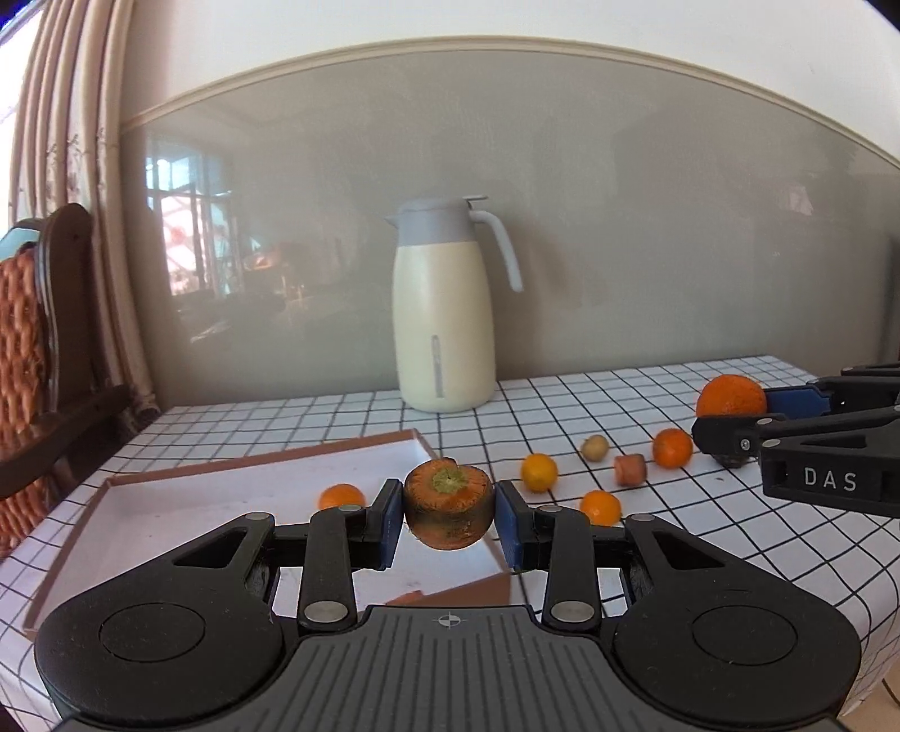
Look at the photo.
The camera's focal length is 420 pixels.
<question>open gripper how much for the small orange located at (539, 471), in millimetres?</question>
<answer>34</answer>
<question>Estimate the camera's range to the white tray located at (139, 517). Report lengths in millimetres.</question>
<answer>330</answer>
<question>Using depth, how far is the cream thermos jug located at (442, 298) from the white tray located at (139, 517), in millimetres?</question>
<answer>430</answer>
